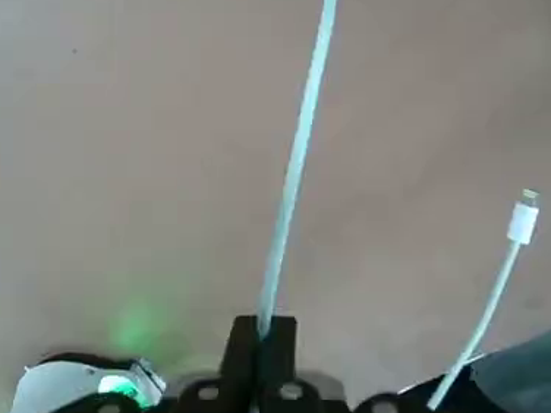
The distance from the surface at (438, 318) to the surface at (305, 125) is 32.7cm.
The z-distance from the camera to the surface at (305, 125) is 35.5cm.
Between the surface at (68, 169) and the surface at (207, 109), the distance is 15.1cm.
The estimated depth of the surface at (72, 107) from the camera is 50.3cm.
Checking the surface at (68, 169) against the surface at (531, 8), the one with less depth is the surface at (531, 8).
